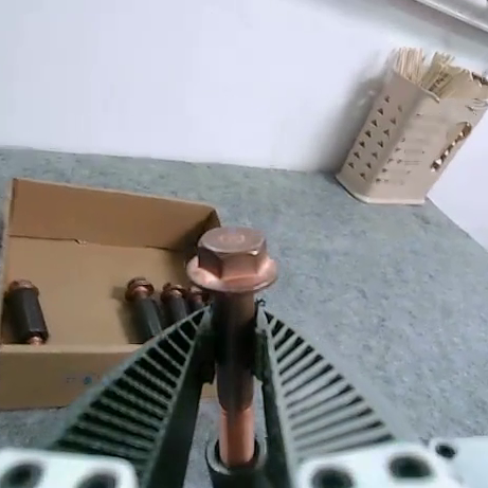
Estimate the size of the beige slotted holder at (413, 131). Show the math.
True size ≈ 15.6 cm
Edge pixels: (375, 202), (435, 97)
Apparent size = √((435 - 375)² + (202 - 97)²) = 121 px
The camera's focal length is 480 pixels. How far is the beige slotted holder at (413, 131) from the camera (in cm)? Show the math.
Distance from the camera = focal length · true size / apparent size = 480 · 15.6 / 121 = 61.9 cm
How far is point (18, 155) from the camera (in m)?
0.452
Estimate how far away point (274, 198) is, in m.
0.575
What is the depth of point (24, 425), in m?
0.254
